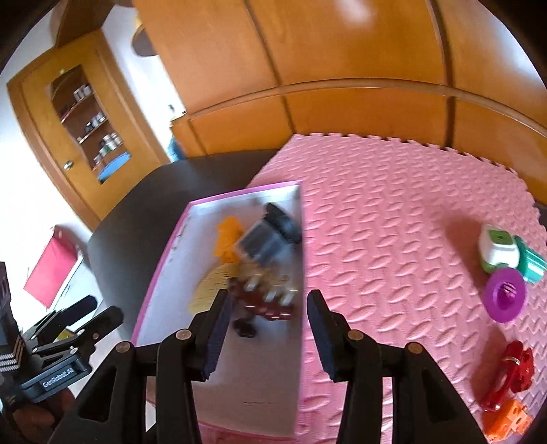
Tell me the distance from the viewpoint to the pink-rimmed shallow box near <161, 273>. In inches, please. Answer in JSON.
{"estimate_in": 10}
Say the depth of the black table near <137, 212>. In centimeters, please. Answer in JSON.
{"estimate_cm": 59}
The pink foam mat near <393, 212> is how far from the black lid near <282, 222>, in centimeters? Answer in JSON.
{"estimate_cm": 15}
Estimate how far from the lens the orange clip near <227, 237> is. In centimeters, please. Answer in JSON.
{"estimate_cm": 25}
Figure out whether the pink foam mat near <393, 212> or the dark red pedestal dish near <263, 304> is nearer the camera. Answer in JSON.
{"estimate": "dark red pedestal dish"}
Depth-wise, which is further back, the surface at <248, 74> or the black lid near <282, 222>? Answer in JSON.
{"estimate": "surface at <248, 74>"}
